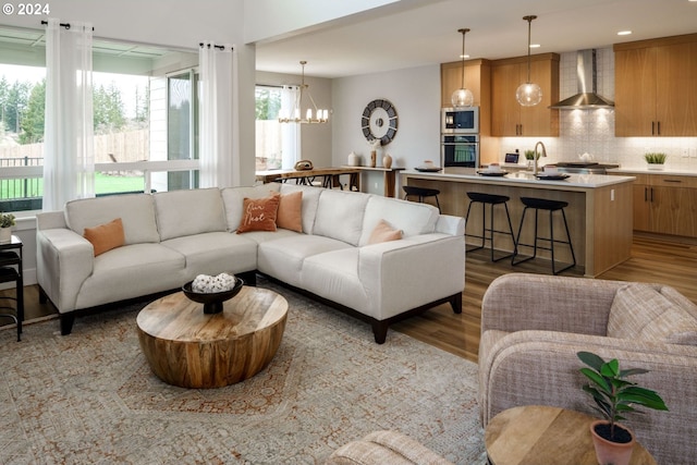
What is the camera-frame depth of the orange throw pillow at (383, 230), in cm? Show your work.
Edge pixels: (368, 239), (402, 233)
Real span parallel to the image plane ≈ 27.0 cm
Span in the image = √((402 − 368)² + (239 − 233)²) = 35 px
Focal length ≈ 530 px
Depth = focal length × real span ÷ span in the image = 530 × 27.0 ÷ 35 = 408.9 cm
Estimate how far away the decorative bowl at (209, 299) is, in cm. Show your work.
Edge pixels: (182, 291), (243, 284)
Real span parallel to the image plane ≈ 36.2 cm
Span in the image = √((243 − 182)² + (291 − 284)²) = 61 px
Depth = focal length × real span ÷ span in the image = 530 × 36.2 ÷ 61 = 314.5 cm
